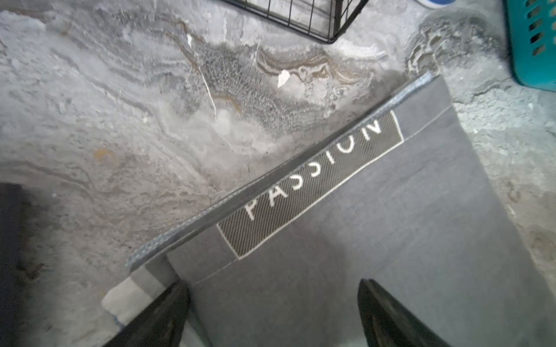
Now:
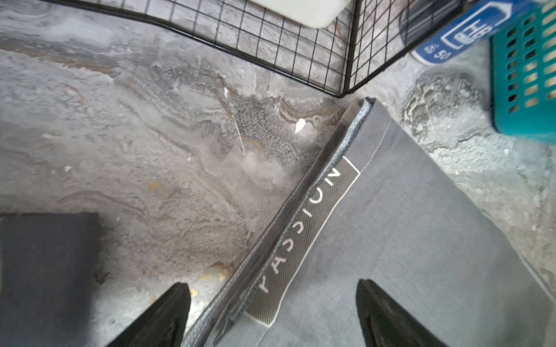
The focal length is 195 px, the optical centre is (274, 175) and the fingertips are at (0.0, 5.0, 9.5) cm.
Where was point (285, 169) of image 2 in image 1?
[267, 129]
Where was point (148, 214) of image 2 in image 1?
[93, 189]
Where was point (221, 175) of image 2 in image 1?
[187, 139]
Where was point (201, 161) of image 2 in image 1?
[160, 122]
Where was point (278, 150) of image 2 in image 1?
[257, 107]
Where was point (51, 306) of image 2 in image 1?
out of view
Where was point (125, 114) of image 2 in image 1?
[62, 66]
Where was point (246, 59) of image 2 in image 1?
[213, 0]
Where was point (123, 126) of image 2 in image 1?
[59, 81]
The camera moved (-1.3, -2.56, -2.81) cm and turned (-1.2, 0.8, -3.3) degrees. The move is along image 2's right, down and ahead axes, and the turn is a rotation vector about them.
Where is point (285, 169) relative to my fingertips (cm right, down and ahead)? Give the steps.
Same point in image 1: (267, 129)
Lens distortion: small
With the camera's turn undone = (267, 129) rotated by (1.2, -0.8, 3.3) degrees = (267, 124)
Disparity in y = 124 − 169 = -45 px
Pixels from centre = 124 − 175 = -51 px
Depth = (focal length × move down − pixels from centre × move ahead) / disparity = (195 × (-2.56) − (-51) × (-2.81)) / (-45) = (-499.2 − 143.31) / (-45) = -642.51 / (-45) = 14.3 cm
Right of the camera = (x − centre x) × depth / focal length = (285 − 274) × 14.3 / 195 = 0.8 cm
Down from the camera = (y − centre y) × depth / focal length = (169 − 175) × 14.3 / 195 = -0.4 cm
Offset = (right, down, depth) − fingertips = (0.8, -0.4, 14.3) − (0.0, 5.0, 9.5) = (0.8, -5.4, 4.8) cm
Would closing now pinch that exact spot? no
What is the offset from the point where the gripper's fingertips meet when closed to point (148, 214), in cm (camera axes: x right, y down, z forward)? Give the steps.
Same point in image 1: (93, 189)
Lens distortion: small
With the camera's turn undone = (93, 189) rotated by (1.2, -0.8, 3.3) degrees = (88, 174)
Disparity in x = 88 − 148 = -60 px
Pixels from centre = 88 − 274 = -186 px
Depth = (focal length × move right − pixels from centre × move ahead) / disparity = (195 × (-1.3) − (-186) × (-2.81)) / (-60) = (-253.5 − 522.66) / (-60) = -776.16 / (-60) = 12.9 cm
Right of the camera ≈ -8.3 cm
Down from the camera ≈ 2.4 cm
Offset = (right, down, depth) − fingertips = (-8.3, 2.4, 12.9) − (0.0, 5.0, 9.5) = (-8.3, -2.6, 3.4) cm
Would closing now pinch that exact spot? no
